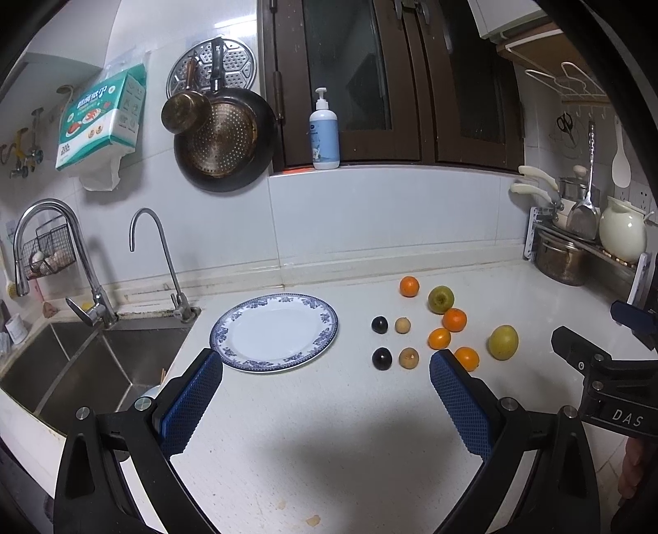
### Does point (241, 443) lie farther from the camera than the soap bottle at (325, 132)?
No

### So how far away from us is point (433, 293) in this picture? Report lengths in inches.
Around 16.4 inches.

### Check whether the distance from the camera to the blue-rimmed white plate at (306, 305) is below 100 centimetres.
Yes

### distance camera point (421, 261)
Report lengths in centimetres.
57.9 centimetres.

